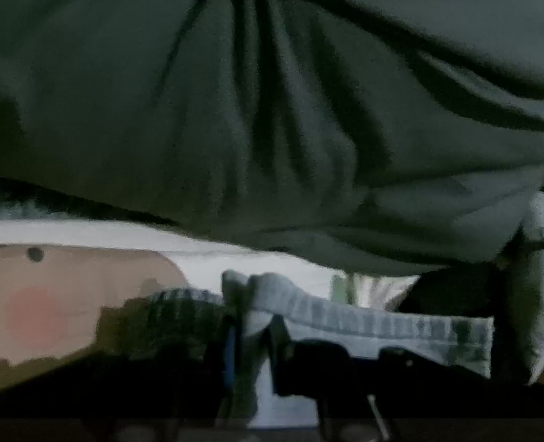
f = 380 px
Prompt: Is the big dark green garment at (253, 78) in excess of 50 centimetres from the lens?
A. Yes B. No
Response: B.

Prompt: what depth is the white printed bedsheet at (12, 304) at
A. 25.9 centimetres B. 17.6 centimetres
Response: B.

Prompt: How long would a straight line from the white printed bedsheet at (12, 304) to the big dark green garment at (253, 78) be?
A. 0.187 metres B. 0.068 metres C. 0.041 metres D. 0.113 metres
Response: A.

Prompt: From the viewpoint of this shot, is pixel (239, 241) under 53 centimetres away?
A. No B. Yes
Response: B.

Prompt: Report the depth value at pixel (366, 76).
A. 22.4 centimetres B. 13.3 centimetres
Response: A.

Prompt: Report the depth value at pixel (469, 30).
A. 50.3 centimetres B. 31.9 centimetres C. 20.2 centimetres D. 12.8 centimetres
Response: C.

